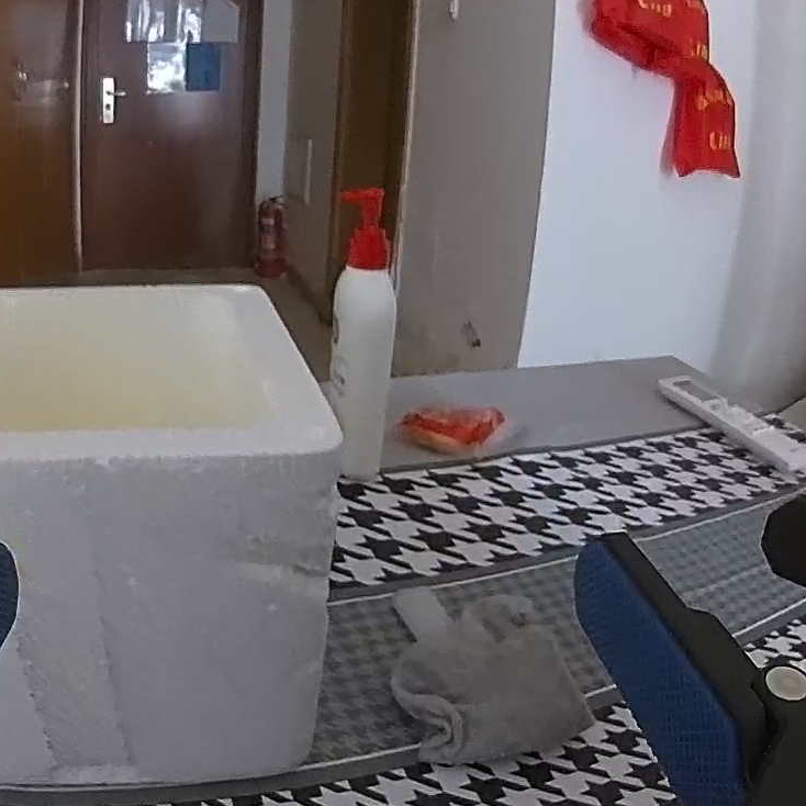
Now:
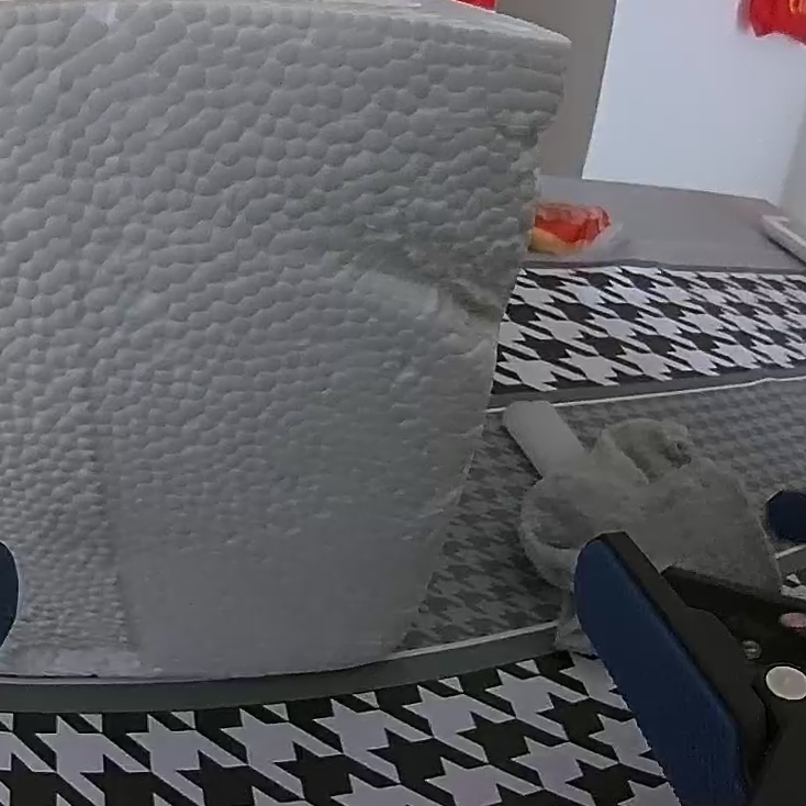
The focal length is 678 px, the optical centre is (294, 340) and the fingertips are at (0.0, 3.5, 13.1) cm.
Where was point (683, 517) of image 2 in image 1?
[512, 668]
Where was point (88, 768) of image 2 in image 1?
out of view
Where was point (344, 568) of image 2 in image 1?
[252, 709]
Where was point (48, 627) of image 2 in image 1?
[76, 750]
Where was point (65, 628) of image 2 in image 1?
[85, 752]
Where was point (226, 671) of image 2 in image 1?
[191, 779]
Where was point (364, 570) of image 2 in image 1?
[265, 710]
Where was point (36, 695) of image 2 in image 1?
[68, 797]
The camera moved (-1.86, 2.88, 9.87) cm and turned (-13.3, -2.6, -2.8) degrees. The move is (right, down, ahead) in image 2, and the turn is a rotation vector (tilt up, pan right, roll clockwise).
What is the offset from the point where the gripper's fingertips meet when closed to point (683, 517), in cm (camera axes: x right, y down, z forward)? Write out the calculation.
In image 1: (512, 668)
Lens distortion: too large to triangulate
Estimated depth ≈ 17.4 cm
Right of the camera ≈ 11.7 cm
Down from the camera ≈ 5.3 cm
From the fingertips = (right, down, depth) - fingertips = (11.7, 5.3, 17.4) - (0.0, 3.5, 13.1) = (11.7, 1.8, 4.3) cm
Between the fingers? no
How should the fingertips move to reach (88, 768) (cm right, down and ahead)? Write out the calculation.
In image 1: out of view, so can't triangulate
Estimated depth ≈ 13.3 cm
Right of the camera ≈ -4.9 cm
Down from the camera ≈ 10.2 cm
From the fingertips = (right, down, depth) - fingertips = (-4.9, 10.2, 13.3) - (0.0, 3.5, 13.1) = (-4.9, 6.7, 0.2) cm
Between the fingers? no
